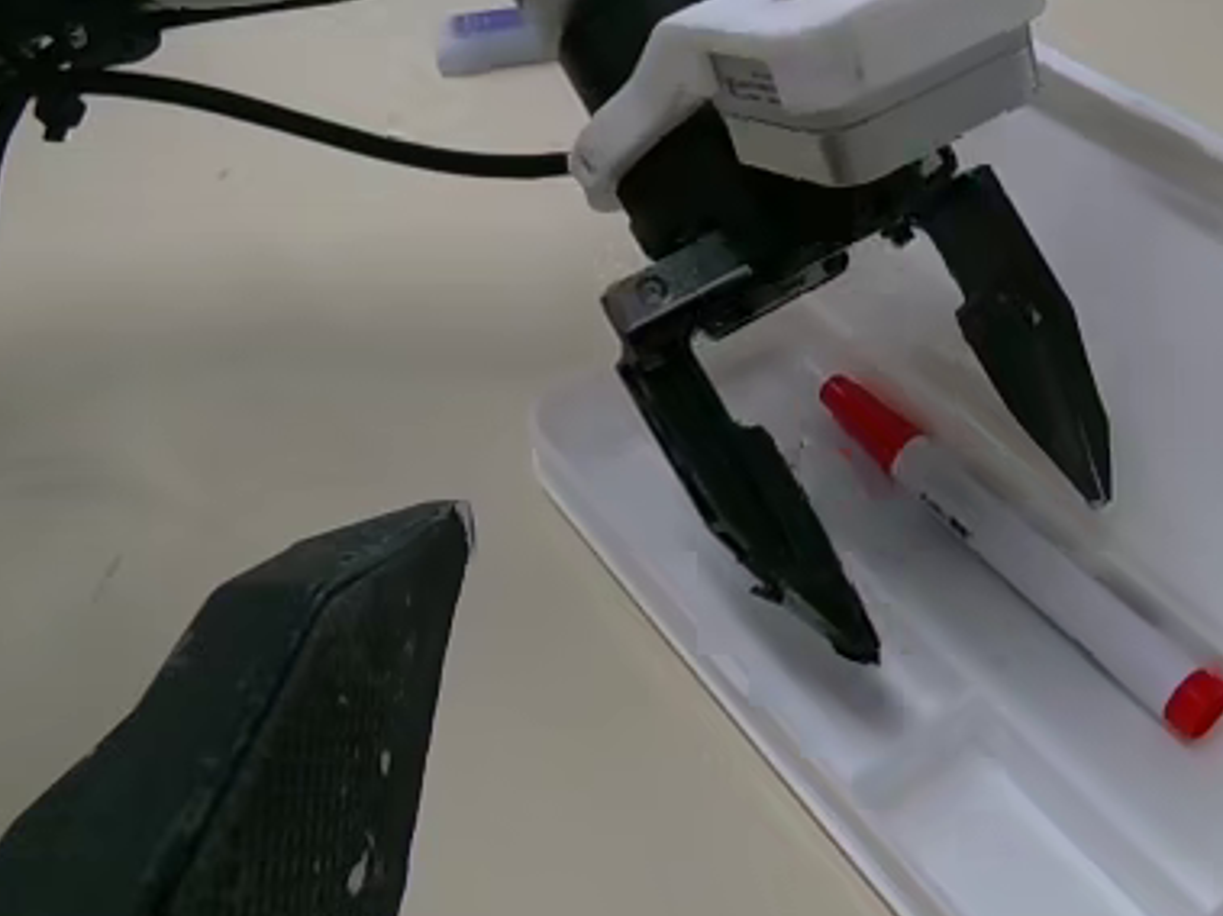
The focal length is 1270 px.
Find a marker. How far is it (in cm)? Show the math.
Location: (1082, 607)
Opposite edges: (826, 383), (1216, 721)
Size in pixels = sqrt((1216 - 826)**2 + (721 - 383)**2) = 516 px
Physical size ~ 12.6 cm
Distance = focal length * physical size / size in pixels = 1270 * 12.6 / 516 = 31.0 cm
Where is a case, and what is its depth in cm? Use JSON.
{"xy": [1076, 856], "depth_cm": 24.9}
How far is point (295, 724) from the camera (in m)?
0.069
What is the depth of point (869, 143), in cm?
19.8
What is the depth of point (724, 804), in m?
0.265
